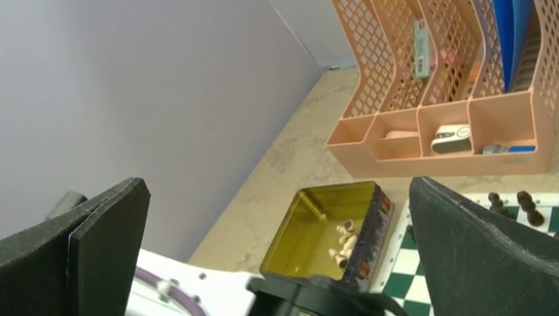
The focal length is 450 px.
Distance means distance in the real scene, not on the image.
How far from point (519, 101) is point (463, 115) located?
83mm

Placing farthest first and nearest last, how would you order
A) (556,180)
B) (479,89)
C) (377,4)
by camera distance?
1. (377,4)
2. (479,89)
3. (556,180)

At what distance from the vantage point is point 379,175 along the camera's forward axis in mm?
754

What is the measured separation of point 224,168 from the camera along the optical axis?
1053 millimetres

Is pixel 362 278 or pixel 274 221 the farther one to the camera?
pixel 274 221

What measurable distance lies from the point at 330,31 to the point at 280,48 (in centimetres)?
13.9

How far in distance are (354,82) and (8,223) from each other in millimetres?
761

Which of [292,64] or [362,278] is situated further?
[292,64]

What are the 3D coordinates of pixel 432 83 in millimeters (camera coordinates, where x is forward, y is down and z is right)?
(701, -117, 242)

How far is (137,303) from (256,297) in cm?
8.3

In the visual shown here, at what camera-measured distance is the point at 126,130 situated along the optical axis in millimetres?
912

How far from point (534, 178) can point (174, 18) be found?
76.0 centimetres

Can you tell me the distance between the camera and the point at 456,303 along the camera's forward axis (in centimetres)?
11.1

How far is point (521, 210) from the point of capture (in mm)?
549

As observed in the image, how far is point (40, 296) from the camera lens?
0.280ft

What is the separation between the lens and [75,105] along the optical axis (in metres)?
0.852

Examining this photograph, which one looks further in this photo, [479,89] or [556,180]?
[479,89]

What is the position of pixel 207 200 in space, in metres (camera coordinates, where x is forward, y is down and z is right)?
(1.028, 0.095, -0.165)

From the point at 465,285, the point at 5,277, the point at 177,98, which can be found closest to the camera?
the point at 5,277

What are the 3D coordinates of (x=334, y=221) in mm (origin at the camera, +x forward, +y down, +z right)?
(759, 107, 92)

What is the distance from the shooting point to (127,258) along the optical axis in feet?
0.432

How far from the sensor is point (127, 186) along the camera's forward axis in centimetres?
13.3

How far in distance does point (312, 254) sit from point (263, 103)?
487 millimetres
